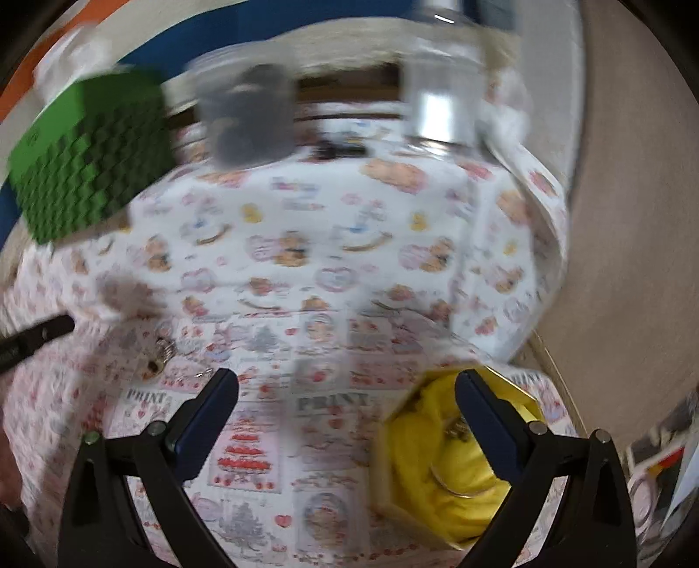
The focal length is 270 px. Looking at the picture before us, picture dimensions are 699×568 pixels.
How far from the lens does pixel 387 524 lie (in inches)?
4.55

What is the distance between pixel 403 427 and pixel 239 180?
202 millimetres

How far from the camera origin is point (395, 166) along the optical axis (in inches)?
6.85

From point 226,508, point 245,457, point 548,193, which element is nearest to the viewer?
point 226,508

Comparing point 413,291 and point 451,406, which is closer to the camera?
point 451,406

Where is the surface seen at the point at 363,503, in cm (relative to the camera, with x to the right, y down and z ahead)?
(1.0, 12.7, 12.7)

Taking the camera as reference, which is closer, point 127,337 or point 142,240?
point 142,240

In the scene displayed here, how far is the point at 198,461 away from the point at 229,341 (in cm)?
18.1

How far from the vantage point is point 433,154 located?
189 mm

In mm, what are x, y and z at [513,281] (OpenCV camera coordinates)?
(182, -14, 252)

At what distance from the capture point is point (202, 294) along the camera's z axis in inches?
9.36

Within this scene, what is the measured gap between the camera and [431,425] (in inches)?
5.85

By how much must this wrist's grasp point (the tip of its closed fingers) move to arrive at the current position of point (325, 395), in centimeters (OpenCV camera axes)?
(-1.7, 3.8, 5.9)

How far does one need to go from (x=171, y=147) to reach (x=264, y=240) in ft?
0.601

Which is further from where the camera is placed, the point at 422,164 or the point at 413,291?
the point at 413,291

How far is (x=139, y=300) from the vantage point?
0.236 metres

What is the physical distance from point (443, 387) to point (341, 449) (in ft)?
0.260

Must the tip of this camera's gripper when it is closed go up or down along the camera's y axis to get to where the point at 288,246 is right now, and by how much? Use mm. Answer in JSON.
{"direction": "up", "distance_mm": 77}

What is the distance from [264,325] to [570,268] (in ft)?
0.996

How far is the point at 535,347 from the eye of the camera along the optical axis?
0.805 ft

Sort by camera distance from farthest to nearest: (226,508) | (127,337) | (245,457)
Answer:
(127,337) > (245,457) > (226,508)

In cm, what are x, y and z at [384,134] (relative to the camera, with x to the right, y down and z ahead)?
(3.9, -16.6, 24.1)

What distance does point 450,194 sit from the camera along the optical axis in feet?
0.609

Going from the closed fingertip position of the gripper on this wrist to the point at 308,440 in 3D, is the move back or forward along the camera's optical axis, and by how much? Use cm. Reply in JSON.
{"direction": "forward", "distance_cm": 3.2}

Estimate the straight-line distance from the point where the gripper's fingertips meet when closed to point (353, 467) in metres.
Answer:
0.076

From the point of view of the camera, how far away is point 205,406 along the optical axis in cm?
7.7

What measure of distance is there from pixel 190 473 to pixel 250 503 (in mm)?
105
